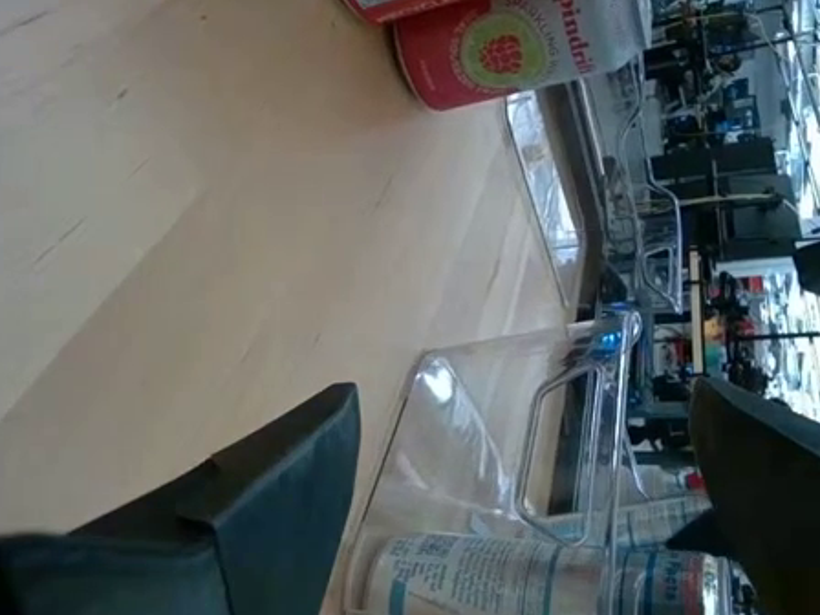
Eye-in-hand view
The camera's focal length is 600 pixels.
Would you say the can at 535,35 is less than 10 in from the gripper's fingertips? Yes or no?
Yes.

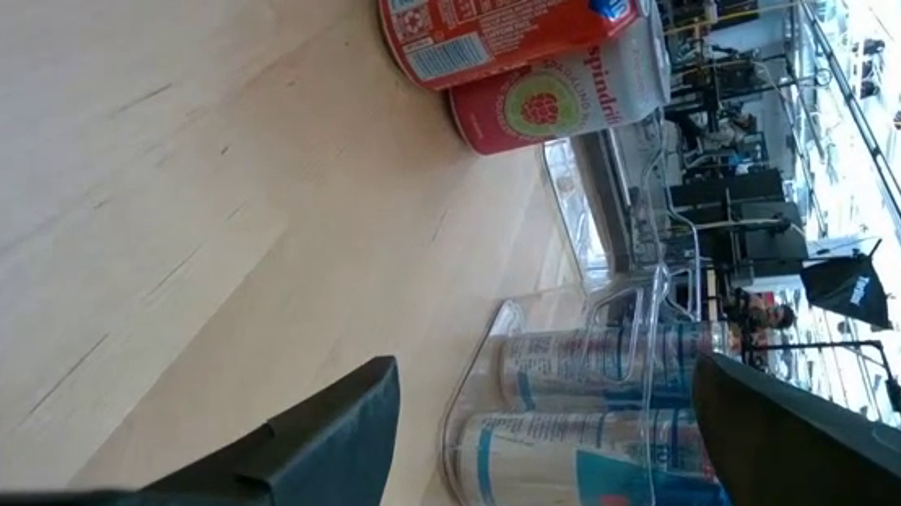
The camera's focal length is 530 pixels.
Would you say the red can at 459,41 is less than 20 in from the gripper's fingertips? Yes or no?
Yes.

